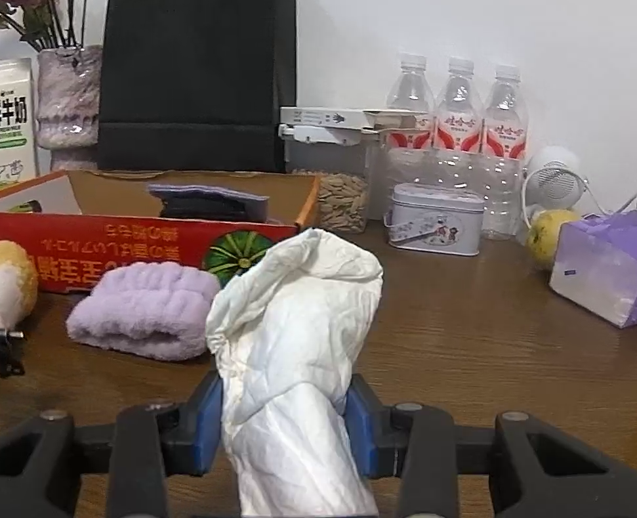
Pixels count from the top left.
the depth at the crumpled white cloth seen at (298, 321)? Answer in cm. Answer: The depth is 13.3 centimeters.
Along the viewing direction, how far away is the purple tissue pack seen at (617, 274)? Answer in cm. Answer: The depth is 36.4 centimeters.
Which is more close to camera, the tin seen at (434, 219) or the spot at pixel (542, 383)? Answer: The spot at pixel (542, 383) is closer.
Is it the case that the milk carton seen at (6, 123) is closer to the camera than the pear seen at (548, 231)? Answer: no
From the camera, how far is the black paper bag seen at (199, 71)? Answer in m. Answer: Roughly 0.554 meters from the viewpoint.
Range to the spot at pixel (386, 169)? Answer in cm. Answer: Estimated at 59.9 centimeters.
